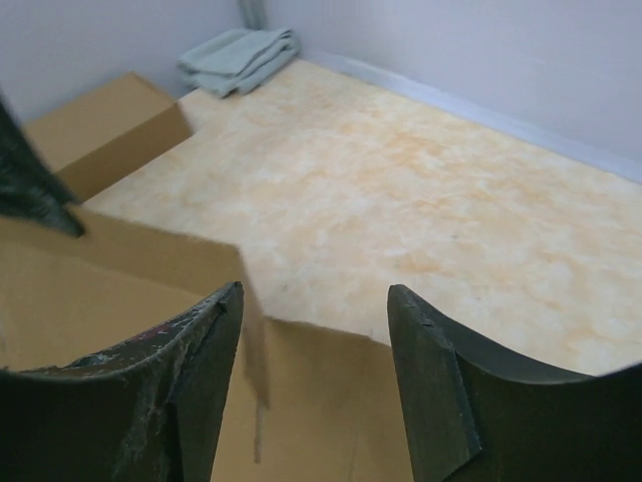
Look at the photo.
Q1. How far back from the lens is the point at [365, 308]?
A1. 39.5 cm

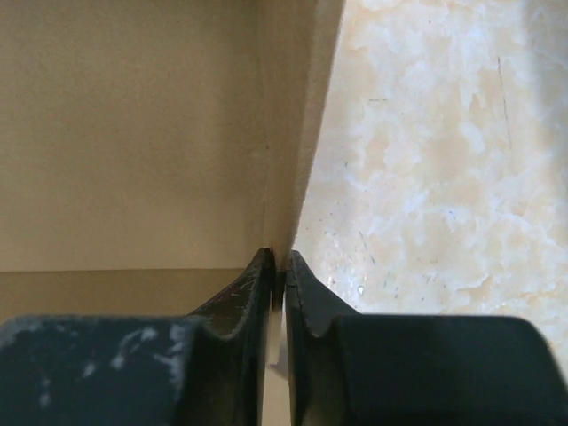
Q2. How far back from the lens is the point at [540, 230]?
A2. 24.9 cm

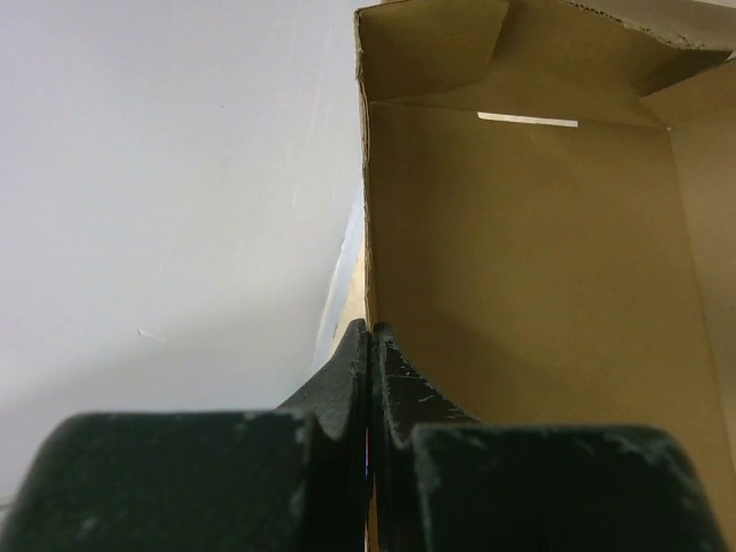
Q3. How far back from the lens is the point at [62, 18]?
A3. 36.5 cm

